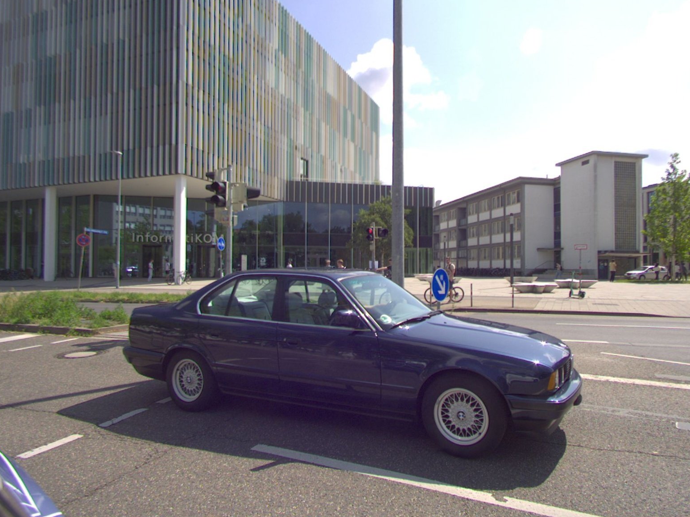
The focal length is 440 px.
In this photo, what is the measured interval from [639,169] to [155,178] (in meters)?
47.0

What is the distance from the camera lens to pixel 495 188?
2163 inches

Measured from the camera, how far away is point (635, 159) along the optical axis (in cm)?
4576

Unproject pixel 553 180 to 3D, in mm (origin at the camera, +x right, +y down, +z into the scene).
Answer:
(24235, -8813, 50316)

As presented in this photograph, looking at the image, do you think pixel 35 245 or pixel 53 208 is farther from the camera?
pixel 35 245

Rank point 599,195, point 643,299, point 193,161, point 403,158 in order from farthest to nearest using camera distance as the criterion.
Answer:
1. point 599,195
2. point 193,161
3. point 643,299
4. point 403,158

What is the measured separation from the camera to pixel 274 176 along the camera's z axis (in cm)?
4545

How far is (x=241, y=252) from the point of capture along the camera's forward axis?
152 feet

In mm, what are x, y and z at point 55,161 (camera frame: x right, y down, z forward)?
(-24328, -8018, 38980)

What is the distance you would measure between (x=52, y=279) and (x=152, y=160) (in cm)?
1491

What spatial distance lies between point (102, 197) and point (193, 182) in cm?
1362

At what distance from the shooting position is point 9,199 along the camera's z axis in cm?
4554

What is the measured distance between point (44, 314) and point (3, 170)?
3910 centimetres

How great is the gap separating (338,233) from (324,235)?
1457mm

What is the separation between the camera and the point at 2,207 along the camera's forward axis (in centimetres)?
5181

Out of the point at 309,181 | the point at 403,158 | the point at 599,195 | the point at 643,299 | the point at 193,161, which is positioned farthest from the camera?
the point at 309,181

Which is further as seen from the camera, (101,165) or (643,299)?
(101,165)

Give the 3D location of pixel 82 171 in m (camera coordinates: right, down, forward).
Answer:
(-21.56, -6.98, 37.95)

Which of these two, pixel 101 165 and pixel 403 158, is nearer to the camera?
pixel 403 158

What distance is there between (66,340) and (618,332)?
11852 millimetres

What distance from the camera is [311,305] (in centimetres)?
540

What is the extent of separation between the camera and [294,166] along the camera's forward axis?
1926 inches

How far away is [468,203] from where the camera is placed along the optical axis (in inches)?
2533
